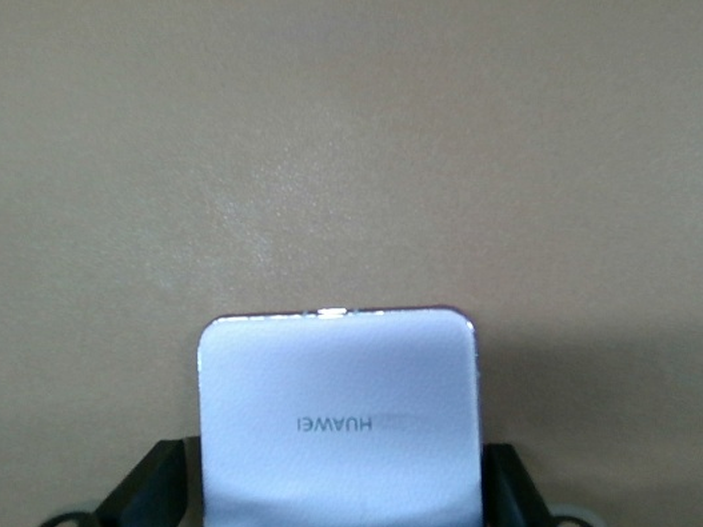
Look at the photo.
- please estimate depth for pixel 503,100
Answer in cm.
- Roughly 15.8 cm.
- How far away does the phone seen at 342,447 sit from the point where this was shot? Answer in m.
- Roughly 0.136 m.
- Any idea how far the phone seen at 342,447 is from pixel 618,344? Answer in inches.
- Roughly 3.4 in.
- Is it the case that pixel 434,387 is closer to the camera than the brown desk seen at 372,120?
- Yes.
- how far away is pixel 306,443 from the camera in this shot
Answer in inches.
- Roughly 5.4 in.
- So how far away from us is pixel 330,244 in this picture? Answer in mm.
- Roughly 160 mm.
